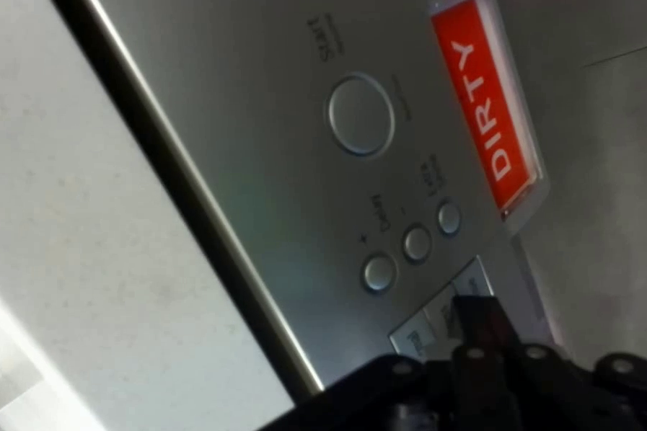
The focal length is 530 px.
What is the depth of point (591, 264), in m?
0.980
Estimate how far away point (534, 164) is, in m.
0.226
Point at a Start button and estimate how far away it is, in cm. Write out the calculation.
Position in the image: (360, 116)
Opposite edges: (347, 76), (375, 155)
Size in the image = sqrt((375 - 347)**2 + (155 - 76)**2) = 84 px
Real size ~ 2.2 cm
Depth = focal length * real size / size in the image = 530 * 2.2 / 84 = 13.9 cm
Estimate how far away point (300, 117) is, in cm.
13.5
